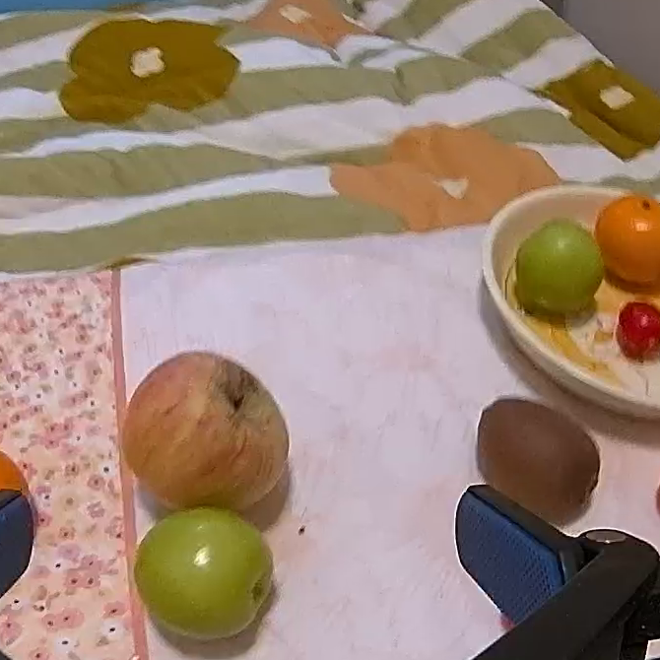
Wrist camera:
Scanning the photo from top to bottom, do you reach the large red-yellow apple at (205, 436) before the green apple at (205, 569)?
Yes
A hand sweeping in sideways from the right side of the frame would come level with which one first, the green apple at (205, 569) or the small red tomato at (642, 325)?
The small red tomato
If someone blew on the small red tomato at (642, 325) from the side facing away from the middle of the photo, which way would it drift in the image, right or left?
Left
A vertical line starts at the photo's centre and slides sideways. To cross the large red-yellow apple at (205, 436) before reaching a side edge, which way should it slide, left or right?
Left
